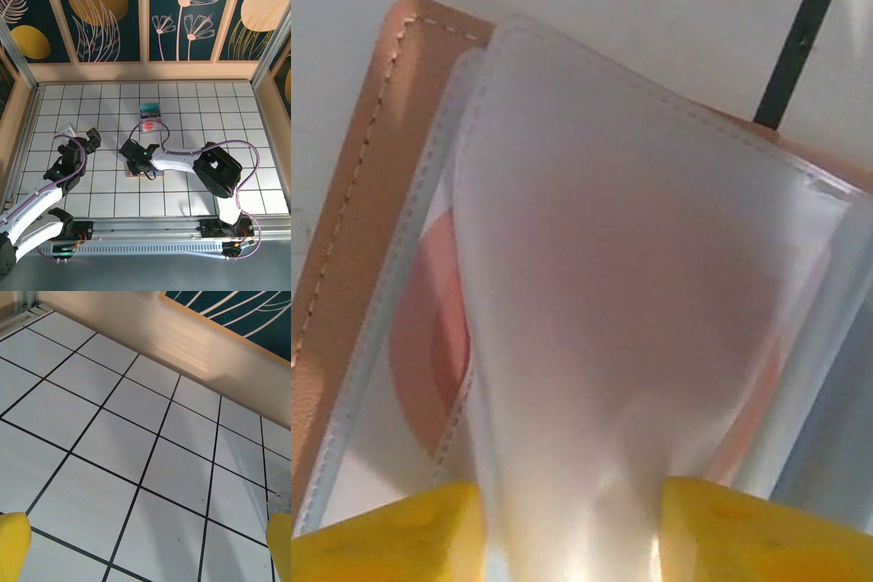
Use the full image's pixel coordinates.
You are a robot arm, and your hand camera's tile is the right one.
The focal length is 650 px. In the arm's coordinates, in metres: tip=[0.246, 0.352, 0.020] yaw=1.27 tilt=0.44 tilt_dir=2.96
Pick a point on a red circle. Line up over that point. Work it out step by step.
Red circle: pixel (421, 352)
Where the gripper would land: (571, 499)
Error right in the picture ≈ -0.023 m
Error up in the picture ≈ 0.022 m
Picture right, in the arm's axes = (cos(yaw), sin(yaw)) = (cos(1.27), sin(1.27)) = (0.296, 0.955)
Picture up, in the arm's axes = (-sin(yaw), cos(yaw)) = (-0.955, 0.296)
Move = error right × picture right + error up × picture up = -0.023 × (0.296, 0.955) + 0.022 × (-0.955, 0.296) = (-0.028, -0.015) m
Goal = tip + move = (0.246, 0.352) + (-0.028, -0.015) = (0.218, 0.337) m
Length of the move = √((-0.028)² + (-0.015)²) = 0.032 m
Already lined up (within 0.02 m)? 0.032 ≥ 0.02, so no
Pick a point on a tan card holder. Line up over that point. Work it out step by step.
Tan card holder: pixel (334, 254)
Where the gripper would land: (571, 499)
Error right in the picture ≈ -0.036 m
Error up in the picture ≈ 0.038 m
Picture right, in the arm's axes = (cos(yaw), sin(yaw)) = (cos(1.27), sin(1.27)) = (0.296, 0.955)
Picture up, in the arm's axes = (-sin(yaw), cos(yaw)) = (-0.955, 0.296)
Move = error right × picture right + error up × picture up = -0.036 × (0.296, 0.955) + 0.038 × (-0.955, 0.296) = (-0.047, -0.023) m
Goal = tip + move = (0.246, 0.352) + (-0.047, -0.023) = (0.199, 0.329) m
Length of the move = √((-0.047)² + (-0.023)²) = 0.052 m
Already lined up (within 0.02 m)? 0.052 ≥ 0.02, so no
